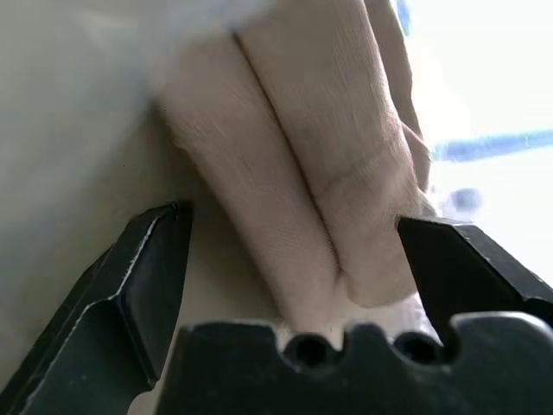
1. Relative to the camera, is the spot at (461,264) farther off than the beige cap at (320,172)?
nope
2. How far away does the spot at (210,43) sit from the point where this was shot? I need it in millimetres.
Its depth is about 84 millimetres.
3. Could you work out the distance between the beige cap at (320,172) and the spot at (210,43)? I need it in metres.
Around 0.046 metres, point to point.
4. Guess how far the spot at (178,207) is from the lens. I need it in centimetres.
It's roughly 9.3 centimetres from the lens.
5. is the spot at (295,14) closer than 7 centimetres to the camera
nope
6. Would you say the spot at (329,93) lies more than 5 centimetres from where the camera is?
yep
